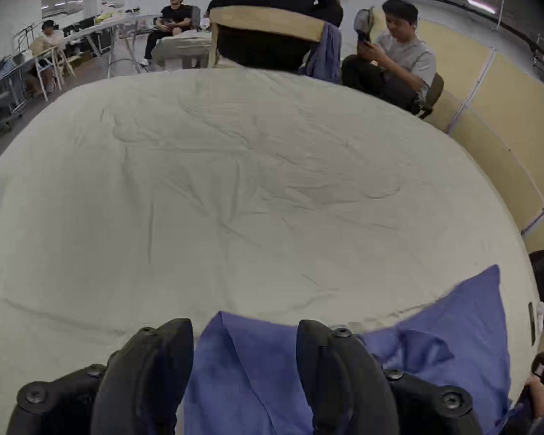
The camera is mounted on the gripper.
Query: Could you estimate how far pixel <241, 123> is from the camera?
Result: It's roughly 318 mm from the lens.
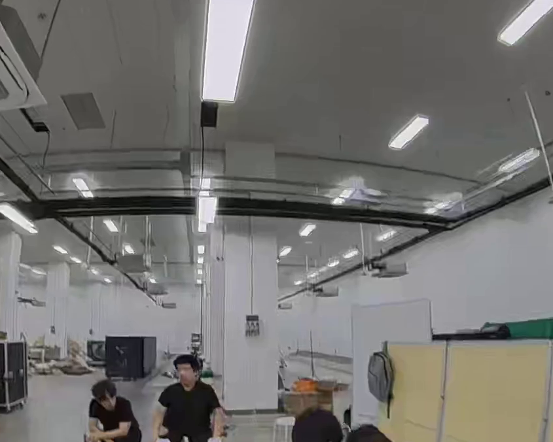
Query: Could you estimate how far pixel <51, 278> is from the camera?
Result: It's roughly 7004 mm from the lens.
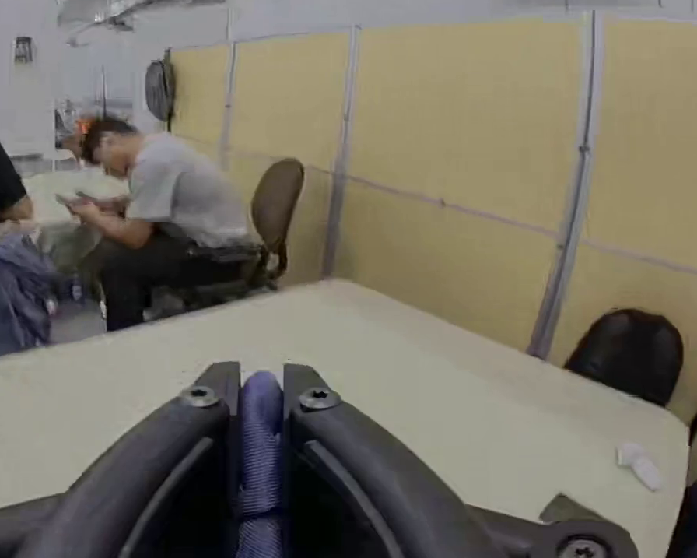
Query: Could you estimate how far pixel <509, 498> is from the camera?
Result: It's roughly 695 mm from the lens.
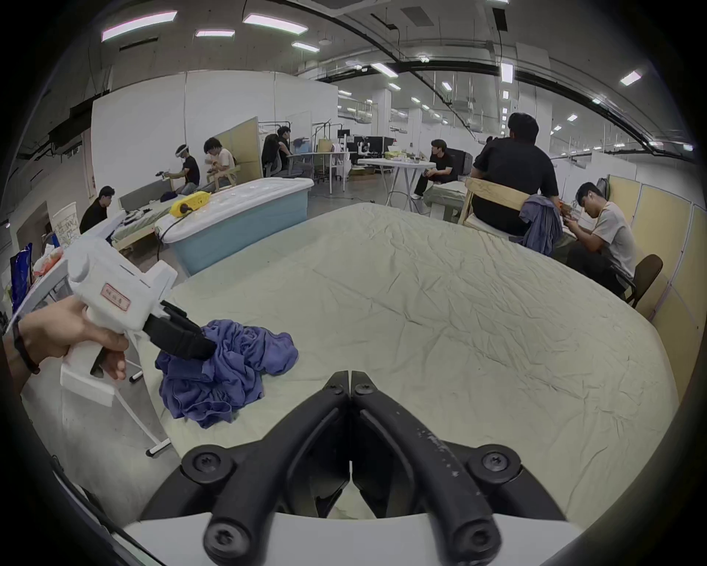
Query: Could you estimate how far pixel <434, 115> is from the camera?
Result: It's roughly 5460 mm from the lens.
